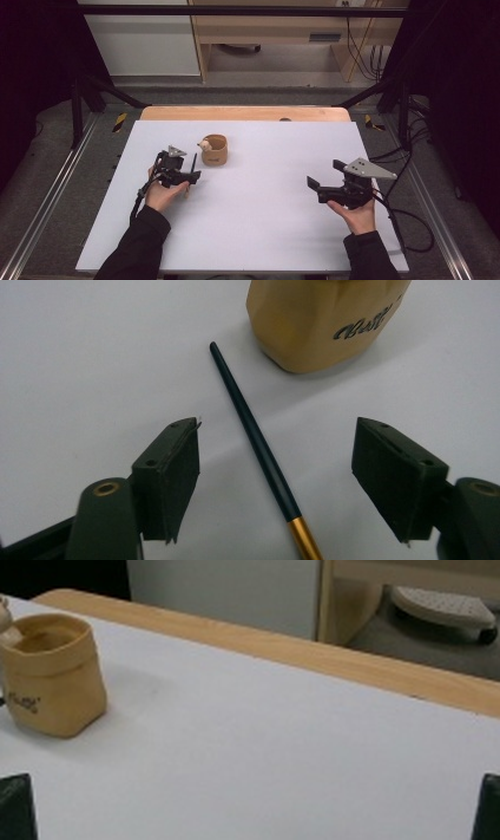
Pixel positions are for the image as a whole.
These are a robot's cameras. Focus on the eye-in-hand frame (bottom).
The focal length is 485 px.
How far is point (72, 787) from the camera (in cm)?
34.1
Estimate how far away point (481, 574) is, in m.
1.260
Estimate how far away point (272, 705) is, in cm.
40.6
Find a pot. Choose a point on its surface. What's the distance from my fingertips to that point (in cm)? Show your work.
Where the fingertips would meet: pixel (246, 792), depth ≈ 11.2 cm
Pot: pixel (54, 674), depth ≈ 35.4 cm
Forward = object depth − fingertip depth = 35.4 − 11.2 = 24.2 cm
Right of the fingertips ≈ -12.2 cm
Down from the fingertips ≈ -7.2 cm
Straight-line distance = √(forward² + right² + down²) = √(24.2² + (-12.2)² + (-7.2)²) = 28.0 cm
